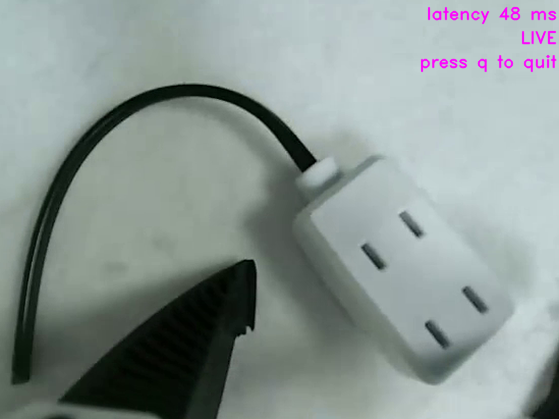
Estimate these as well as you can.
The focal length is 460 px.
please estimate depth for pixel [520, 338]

0.124 m

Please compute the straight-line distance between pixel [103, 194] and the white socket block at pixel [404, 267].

0.079 m

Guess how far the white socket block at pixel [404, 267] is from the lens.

0.102 m

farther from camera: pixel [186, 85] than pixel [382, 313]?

yes

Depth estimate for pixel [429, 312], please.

0.100 m

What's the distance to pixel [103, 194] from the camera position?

0.122 m

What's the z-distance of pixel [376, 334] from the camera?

0.112 m

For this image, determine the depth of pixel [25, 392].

0.115 m

